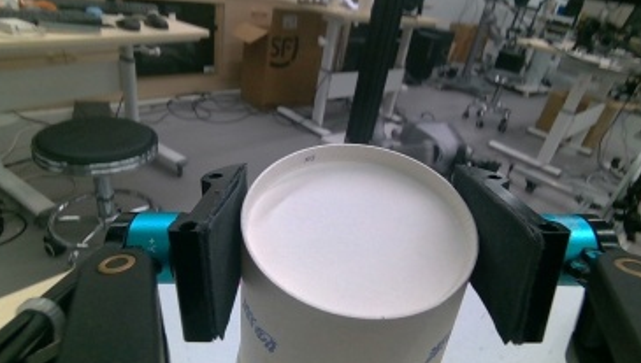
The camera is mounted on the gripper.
Is it more than 0.2 m from the camera to the cup at (x=357, y=216)? Reply YES or NO. Don't guess: give "N/A" if it isn't shown.
NO
